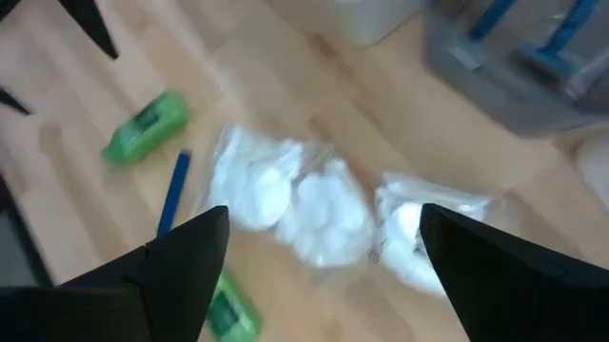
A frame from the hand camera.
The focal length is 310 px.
Question: 10 inches forward along the gripper axis — would that still leave it short of the small green bottle @ column 140, row 134?
[a] No
[b] Yes
Answer: a

Question: How far left or right of the fingertips is the small green bottle @ column 140, row 134?
[a] left: 6.7 inches
[b] right: 6.7 inches
Answer: a

